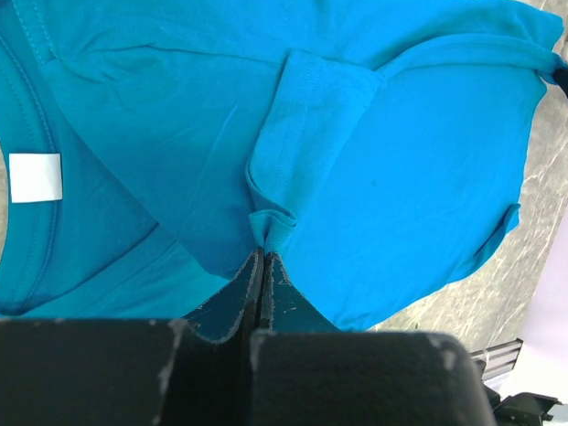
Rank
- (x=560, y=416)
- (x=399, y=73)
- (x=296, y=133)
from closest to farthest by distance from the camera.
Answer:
(x=296, y=133)
(x=399, y=73)
(x=560, y=416)

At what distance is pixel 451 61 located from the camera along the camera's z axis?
36.9 cm

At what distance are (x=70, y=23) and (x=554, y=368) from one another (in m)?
0.967

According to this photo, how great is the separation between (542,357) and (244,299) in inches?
35.91

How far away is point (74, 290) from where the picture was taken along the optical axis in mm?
214

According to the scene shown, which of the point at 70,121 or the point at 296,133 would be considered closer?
the point at 70,121

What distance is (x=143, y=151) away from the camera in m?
0.220

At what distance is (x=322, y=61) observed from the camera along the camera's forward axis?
10.82 inches

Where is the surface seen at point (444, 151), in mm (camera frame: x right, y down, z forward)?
(184, -70, 409)

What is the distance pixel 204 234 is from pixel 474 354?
599 millimetres

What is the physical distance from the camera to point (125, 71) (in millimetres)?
204

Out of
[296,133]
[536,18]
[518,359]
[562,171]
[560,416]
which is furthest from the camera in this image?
[518,359]

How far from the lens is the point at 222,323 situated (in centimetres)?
7.6

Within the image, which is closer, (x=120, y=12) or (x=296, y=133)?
(x=120, y=12)

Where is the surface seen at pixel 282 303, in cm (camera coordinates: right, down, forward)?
(0.0, 2.3, 9.0)

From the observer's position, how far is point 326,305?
1.183 ft

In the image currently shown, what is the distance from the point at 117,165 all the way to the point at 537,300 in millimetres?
877

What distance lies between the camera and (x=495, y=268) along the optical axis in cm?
58.7

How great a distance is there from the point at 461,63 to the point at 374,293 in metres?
0.266

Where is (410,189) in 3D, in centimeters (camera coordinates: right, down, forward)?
(13.7, -2.5, 38.9)

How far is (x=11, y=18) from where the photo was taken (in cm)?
16.9

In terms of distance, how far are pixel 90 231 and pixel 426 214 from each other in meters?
0.352

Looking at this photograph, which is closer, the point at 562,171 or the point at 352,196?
the point at 352,196
